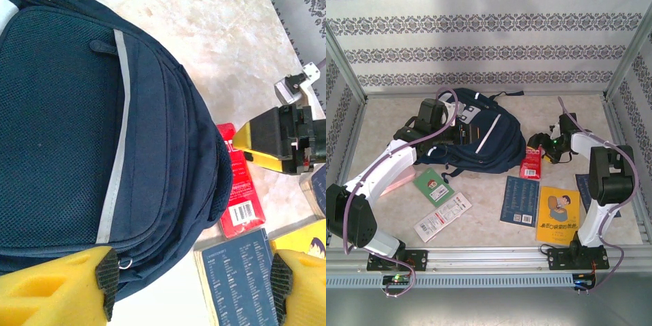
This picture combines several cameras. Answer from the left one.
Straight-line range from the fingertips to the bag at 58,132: eight inches.
